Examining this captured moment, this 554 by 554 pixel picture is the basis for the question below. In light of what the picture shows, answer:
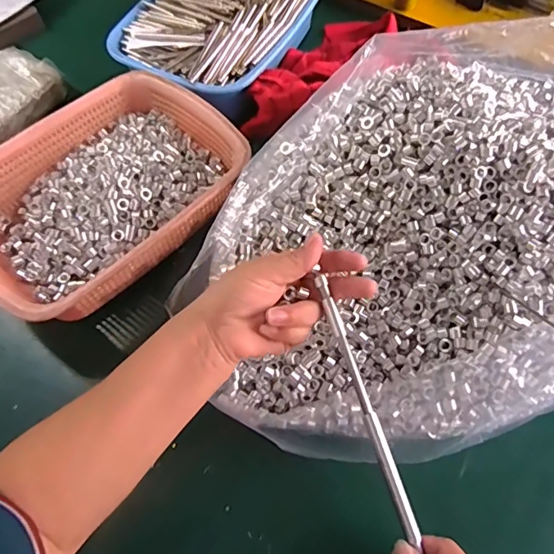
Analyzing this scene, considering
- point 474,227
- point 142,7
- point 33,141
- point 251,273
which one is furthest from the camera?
point 142,7

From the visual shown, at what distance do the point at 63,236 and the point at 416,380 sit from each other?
386mm

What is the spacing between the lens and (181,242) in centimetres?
53.4

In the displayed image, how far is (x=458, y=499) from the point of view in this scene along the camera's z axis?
43.5cm

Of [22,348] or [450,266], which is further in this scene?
[22,348]

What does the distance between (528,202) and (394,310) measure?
154 millimetres

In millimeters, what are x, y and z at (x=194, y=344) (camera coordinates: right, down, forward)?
(-63, 52, 381)

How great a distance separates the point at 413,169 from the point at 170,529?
38.6 cm

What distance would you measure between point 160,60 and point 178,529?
51.6 cm

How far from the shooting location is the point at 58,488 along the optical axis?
1.203 ft

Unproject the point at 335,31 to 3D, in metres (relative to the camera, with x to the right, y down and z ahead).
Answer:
(0.090, -0.367, 0.709)

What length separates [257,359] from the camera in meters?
0.460

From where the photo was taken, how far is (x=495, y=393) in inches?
15.28

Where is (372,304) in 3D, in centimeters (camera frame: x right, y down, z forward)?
(9.5, 2.7, 46.9)

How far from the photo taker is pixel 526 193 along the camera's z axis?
1.347 feet

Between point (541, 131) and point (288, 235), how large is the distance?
257 mm

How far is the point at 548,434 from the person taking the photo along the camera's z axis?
433 mm

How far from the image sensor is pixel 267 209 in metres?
0.480

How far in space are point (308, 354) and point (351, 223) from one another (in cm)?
13.4

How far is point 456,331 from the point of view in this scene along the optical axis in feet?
1.383

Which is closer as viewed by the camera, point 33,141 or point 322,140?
point 322,140

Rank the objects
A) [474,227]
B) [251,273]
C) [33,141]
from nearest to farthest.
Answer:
[251,273]
[474,227]
[33,141]

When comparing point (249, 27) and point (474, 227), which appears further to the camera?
point (249, 27)
